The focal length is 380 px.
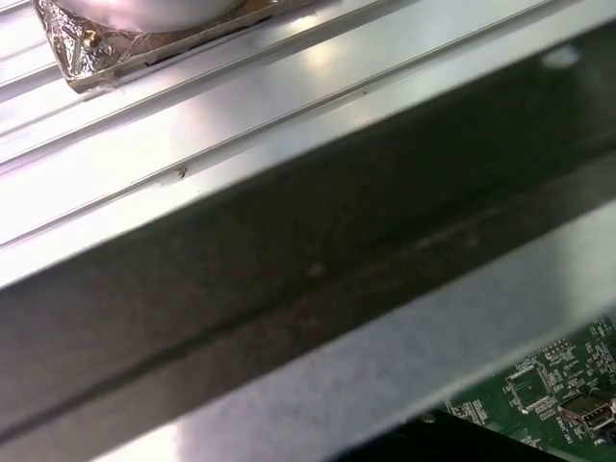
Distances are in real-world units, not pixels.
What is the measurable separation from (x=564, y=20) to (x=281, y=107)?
0.576 feet

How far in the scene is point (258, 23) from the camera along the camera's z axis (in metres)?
0.215

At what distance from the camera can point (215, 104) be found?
0.210 m

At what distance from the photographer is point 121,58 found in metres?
0.201

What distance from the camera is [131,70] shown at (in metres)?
0.206

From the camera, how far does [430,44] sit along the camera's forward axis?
21.8 centimetres

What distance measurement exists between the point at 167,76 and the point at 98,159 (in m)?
0.059

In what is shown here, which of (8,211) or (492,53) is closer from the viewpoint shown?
(8,211)

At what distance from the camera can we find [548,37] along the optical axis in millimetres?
220

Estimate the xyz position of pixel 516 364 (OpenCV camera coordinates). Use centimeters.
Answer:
(9.8, 6.0, 17.6)

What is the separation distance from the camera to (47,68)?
206 millimetres

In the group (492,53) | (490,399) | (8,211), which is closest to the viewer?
(490,399)

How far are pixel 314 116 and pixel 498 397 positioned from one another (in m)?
0.169

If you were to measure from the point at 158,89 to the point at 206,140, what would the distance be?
0.039 metres

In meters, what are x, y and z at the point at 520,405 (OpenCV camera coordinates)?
(0.098, 0.079, 0.174)

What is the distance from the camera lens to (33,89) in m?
0.204

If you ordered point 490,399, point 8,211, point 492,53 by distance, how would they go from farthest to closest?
point 492,53
point 8,211
point 490,399

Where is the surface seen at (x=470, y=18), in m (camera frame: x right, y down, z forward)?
(0.095, -0.127, 0.221)

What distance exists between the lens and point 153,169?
20.3cm

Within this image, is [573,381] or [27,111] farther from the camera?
[27,111]

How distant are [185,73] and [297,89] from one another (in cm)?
6.3

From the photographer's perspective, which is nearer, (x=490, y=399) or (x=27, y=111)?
(x=490, y=399)

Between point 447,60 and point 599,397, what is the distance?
18.8cm
